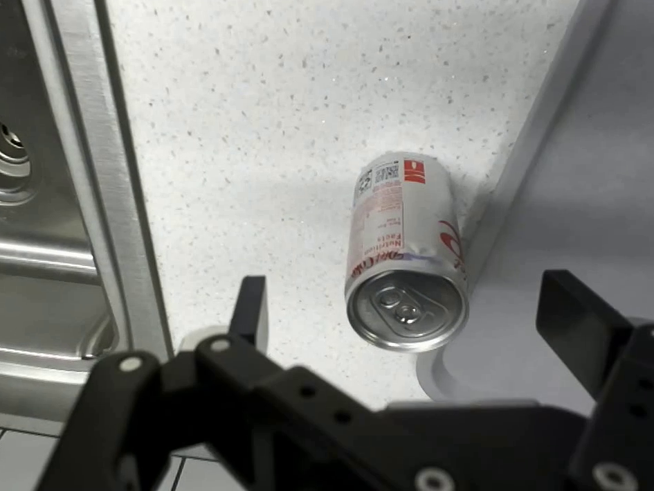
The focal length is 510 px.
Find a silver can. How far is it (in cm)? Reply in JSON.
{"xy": [406, 273], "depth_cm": 21.4}
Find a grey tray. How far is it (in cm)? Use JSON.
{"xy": [625, 176], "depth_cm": 28.1}
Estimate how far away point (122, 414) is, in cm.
9.1
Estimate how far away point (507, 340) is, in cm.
36.7
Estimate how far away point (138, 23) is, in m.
0.270
